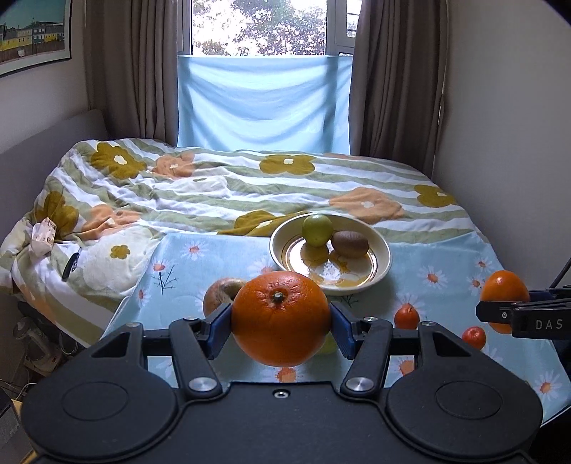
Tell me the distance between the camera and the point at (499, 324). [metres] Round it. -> 0.15
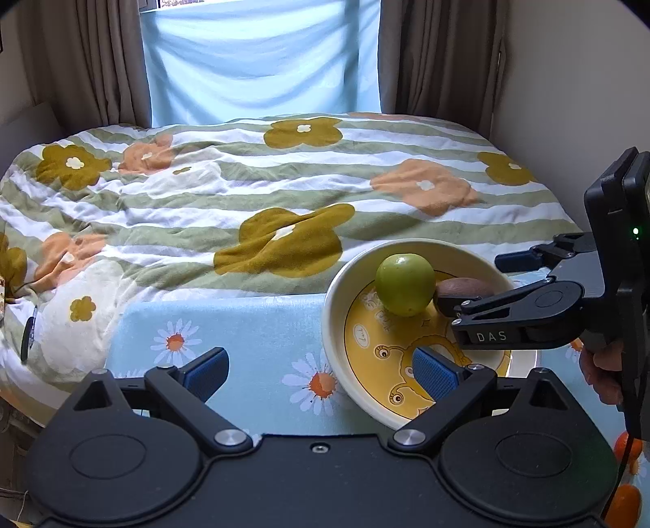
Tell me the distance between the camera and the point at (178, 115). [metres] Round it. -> 1.25
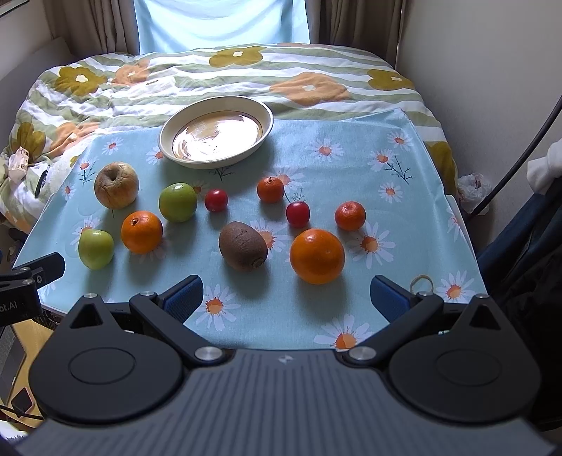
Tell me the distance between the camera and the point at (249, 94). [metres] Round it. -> 0.89
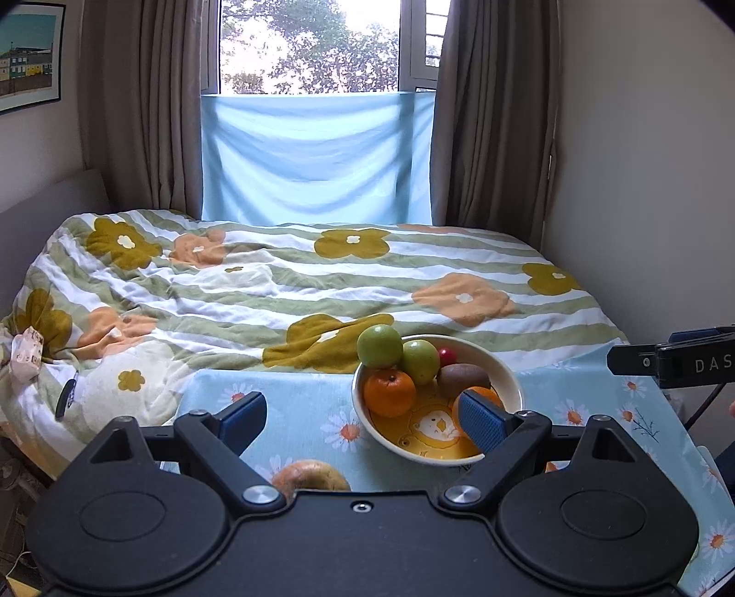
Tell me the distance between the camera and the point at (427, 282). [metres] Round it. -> 1.03
